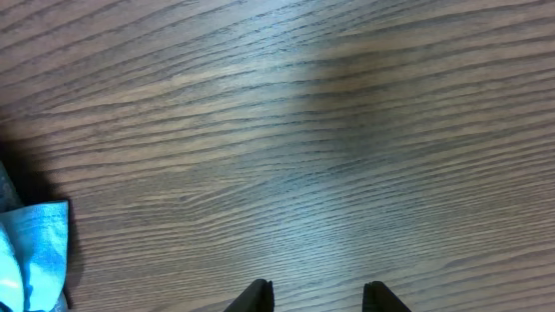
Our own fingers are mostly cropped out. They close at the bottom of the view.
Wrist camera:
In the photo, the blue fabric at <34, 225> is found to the left of the gripper.
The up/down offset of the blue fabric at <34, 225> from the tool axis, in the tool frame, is 4.6 cm down.
